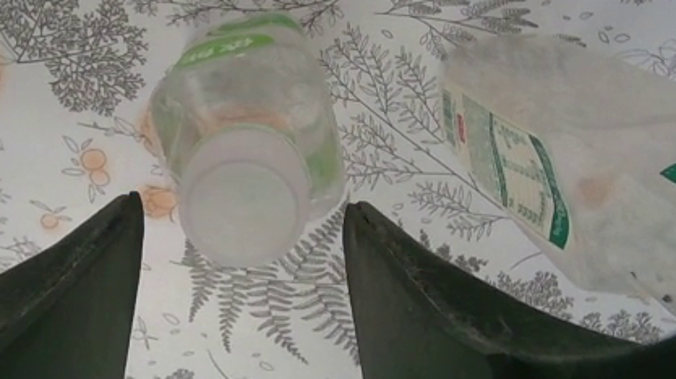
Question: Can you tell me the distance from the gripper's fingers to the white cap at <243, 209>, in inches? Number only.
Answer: 0.3

